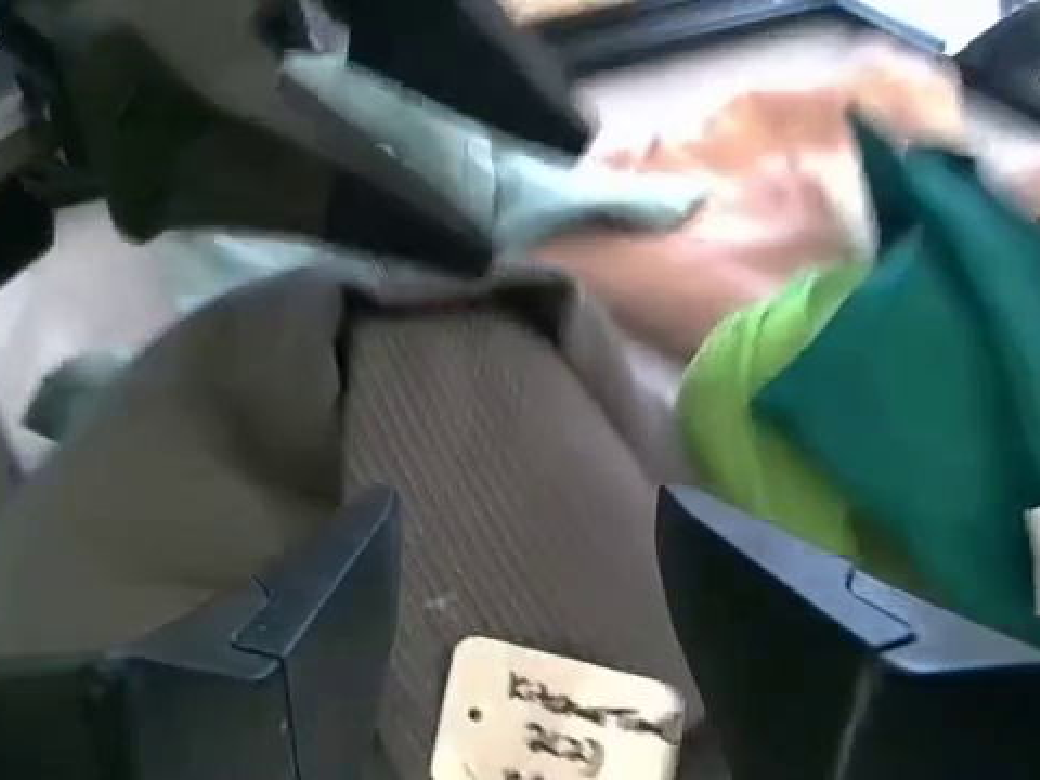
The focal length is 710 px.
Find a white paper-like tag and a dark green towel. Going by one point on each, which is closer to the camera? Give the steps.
White paper-like tag: pixel (551, 718), depth ≈ 14.5 cm
Dark green towel: pixel (960, 401), depth ≈ 17.4 cm
Depths: 14.5 < 17.4
Answer: white paper-like tag
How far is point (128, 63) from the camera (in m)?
0.115
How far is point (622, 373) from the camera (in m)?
0.180
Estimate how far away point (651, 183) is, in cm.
31.4
